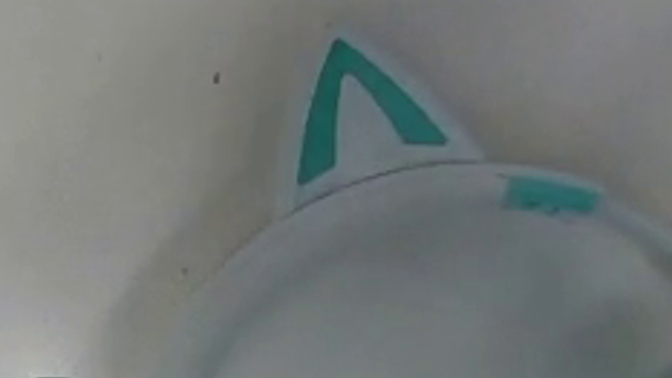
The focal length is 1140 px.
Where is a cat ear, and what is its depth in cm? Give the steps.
Position in the image: (364, 122)
Opposite edges: (335, 37), (375, 173)
Span in the image = sqrt((375 - 335)^2 + (173 - 37)^2) = 142 px
Real span: about 3.4 cm
Depth = focal length * real span / span in the image = 1140 * 3.4 / 142 = 27.3 cm
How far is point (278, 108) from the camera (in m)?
0.298
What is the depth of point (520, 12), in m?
0.309
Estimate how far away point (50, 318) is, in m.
0.289
